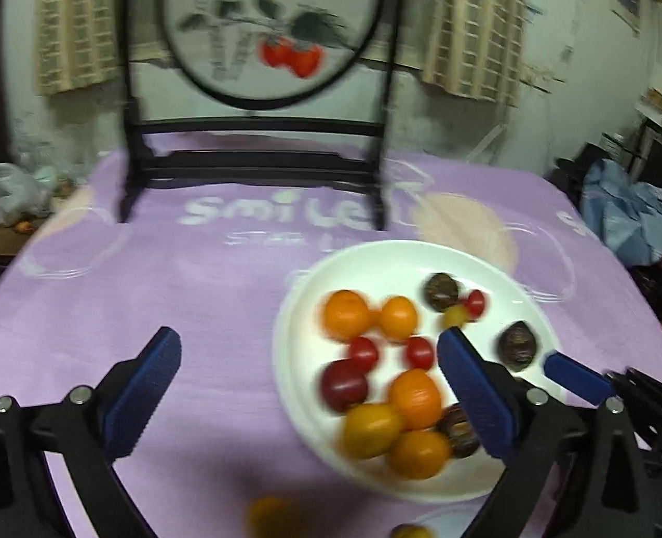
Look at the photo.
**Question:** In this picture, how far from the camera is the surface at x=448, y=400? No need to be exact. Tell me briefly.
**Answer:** About 23 cm.

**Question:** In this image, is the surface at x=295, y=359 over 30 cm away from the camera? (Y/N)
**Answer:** N

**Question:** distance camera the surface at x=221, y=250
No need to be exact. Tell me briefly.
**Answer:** The surface at x=221, y=250 sits about 32 cm away.

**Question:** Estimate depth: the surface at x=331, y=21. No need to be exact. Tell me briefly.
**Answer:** Close to 26 cm.

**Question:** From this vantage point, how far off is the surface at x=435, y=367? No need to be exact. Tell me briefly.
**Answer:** Roughly 25 cm.

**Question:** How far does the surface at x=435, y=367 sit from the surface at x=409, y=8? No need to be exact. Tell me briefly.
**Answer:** Roughly 105 cm in a straight line.

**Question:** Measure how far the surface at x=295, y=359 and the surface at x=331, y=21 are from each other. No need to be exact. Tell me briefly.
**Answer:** Best guess: 32 cm.

